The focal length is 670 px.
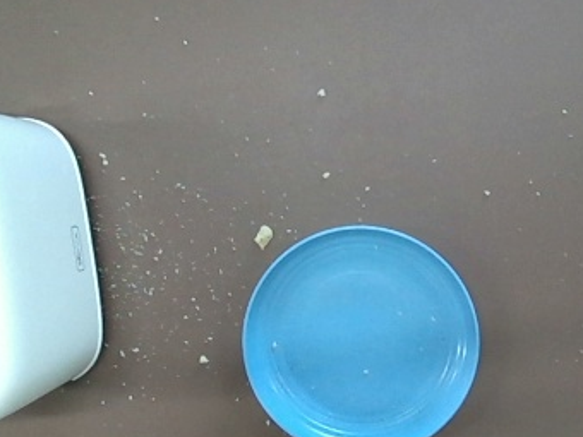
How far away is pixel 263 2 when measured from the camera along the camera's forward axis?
0.570 meters

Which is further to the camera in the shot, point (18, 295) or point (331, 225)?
point (331, 225)

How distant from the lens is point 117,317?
593mm

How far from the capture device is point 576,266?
54.9 cm

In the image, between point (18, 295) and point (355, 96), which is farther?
point (355, 96)

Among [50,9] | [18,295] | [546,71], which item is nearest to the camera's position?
[18,295]

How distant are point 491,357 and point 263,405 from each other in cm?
20.4

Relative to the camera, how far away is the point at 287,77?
570 mm

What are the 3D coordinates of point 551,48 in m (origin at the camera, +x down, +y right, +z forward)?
(-0.140, 0.215, 0.546)

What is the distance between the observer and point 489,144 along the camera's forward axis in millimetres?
554

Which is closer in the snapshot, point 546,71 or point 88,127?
point 546,71

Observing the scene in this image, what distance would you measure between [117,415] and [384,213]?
30.0 cm

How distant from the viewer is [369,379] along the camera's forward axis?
565 millimetres

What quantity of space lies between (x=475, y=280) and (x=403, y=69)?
18.8cm

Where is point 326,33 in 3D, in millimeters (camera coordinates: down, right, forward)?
(-155, 30, 565)

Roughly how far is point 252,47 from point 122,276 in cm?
22.9

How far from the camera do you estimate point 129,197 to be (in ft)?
1.928

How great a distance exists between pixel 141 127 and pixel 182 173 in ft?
0.175

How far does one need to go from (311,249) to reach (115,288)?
17.9cm

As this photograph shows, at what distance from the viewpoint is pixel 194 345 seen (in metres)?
0.586

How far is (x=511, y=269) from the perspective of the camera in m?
0.555

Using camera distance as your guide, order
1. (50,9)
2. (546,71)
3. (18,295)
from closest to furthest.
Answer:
(18,295) → (546,71) → (50,9)

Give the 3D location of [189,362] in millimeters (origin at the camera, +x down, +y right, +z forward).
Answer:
(128, -90, 587)
